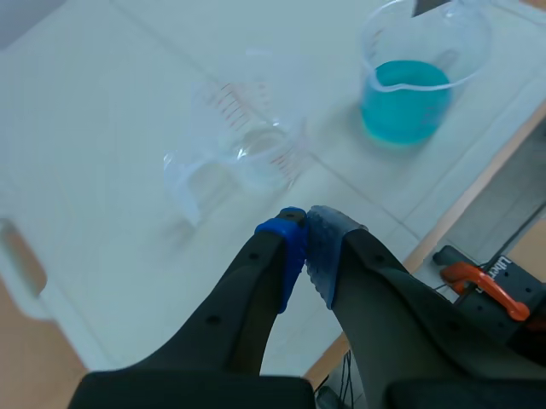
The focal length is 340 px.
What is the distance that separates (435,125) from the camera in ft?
0.953

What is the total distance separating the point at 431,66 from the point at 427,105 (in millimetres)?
68

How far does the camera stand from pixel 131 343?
286mm

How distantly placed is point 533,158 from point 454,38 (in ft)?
3.832

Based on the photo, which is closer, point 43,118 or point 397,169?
point 397,169

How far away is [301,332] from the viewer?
0.888 feet

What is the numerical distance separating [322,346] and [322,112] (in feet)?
0.721

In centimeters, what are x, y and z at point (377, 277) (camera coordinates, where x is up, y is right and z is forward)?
(-1.6, 2.5, 8.3)

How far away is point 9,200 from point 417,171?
41.9 cm

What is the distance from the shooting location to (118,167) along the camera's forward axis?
13.88 inches

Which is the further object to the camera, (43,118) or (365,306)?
(43,118)

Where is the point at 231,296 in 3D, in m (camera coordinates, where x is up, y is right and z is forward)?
(-0.019, -0.010, 0.076)

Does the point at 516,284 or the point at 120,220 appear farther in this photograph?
the point at 516,284

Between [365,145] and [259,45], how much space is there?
0.572ft

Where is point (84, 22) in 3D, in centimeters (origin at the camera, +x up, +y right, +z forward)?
(25.0, -25.2, 43.8)

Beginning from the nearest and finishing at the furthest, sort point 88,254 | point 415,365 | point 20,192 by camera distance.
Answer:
1. point 415,365
2. point 88,254
3. point 20,192

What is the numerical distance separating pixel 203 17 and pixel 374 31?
0.234m

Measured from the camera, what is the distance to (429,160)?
11.85 inches

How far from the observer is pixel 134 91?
1.262ft

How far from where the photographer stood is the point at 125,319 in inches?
11.58

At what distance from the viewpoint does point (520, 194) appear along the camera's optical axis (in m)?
1.115

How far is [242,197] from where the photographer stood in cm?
31.9

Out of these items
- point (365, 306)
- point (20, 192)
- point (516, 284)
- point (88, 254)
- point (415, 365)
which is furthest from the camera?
point (516, 284)
